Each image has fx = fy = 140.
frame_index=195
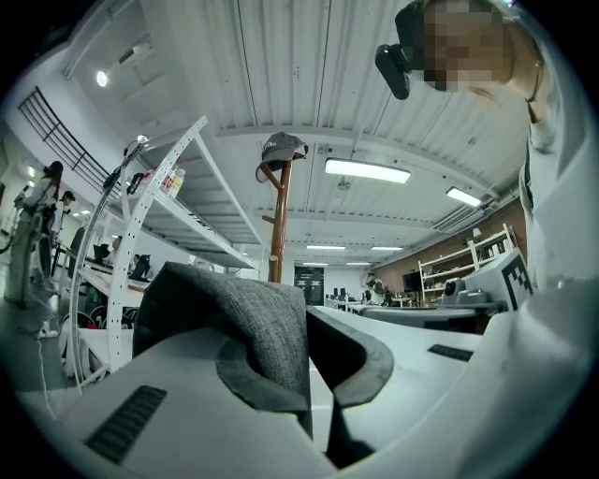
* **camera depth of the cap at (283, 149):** 1.3 feet
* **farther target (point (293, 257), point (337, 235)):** point (293, 257)
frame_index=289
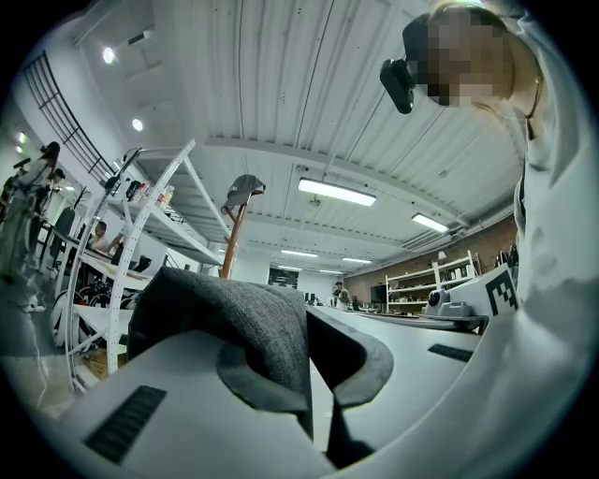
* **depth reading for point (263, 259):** 16.5 feet
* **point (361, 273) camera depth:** 17.6 feet
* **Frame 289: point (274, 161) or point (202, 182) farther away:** point (202, 182)
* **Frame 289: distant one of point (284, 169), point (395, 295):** point (395, 295)
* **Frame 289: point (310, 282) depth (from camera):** 16.9 feet
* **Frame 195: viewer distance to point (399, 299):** 15.1 feet
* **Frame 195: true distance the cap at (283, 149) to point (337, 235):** 13.0 feet
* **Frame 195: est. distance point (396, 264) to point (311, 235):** 12.2 feet
